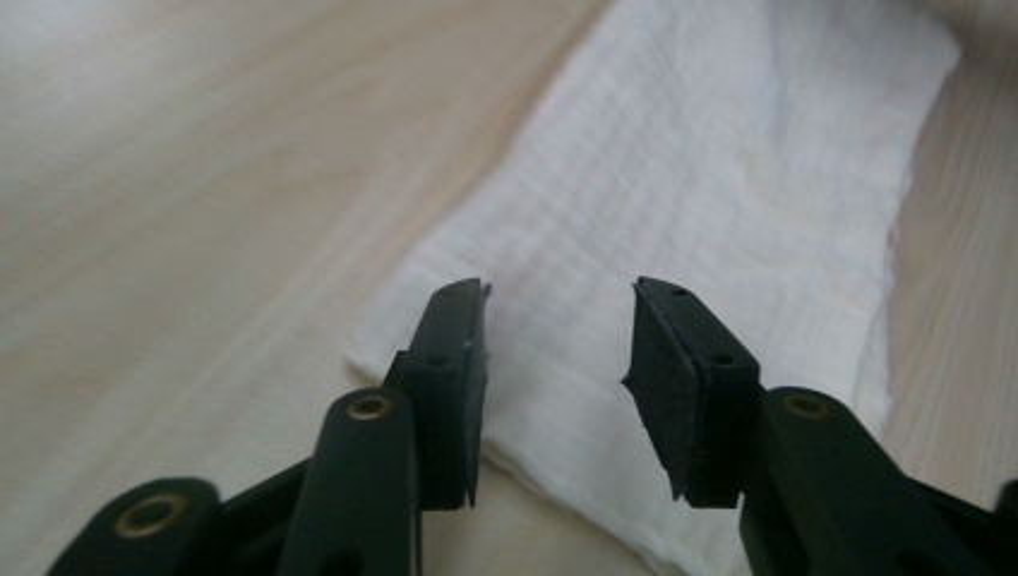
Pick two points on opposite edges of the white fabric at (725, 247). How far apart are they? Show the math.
Physical size ≈ 13.9 cm
Opposite edges: (533, 117), (885, 355)
Apparent size = sqrt((885 - 533)^2 + (355 - 117)^2) = 425 px
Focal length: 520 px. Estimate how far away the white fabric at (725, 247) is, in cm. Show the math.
Depth = focal length * physical size / apparent size = 520 * 13.9 / 425 = 17.0 cm
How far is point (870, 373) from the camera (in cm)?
16.4
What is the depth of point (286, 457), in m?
0.118
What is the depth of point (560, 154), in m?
0.172
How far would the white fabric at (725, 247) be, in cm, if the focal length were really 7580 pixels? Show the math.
Depth = focal length * physical size / apparent size = 7580 * 13.9 / 425 = 247.9 cm
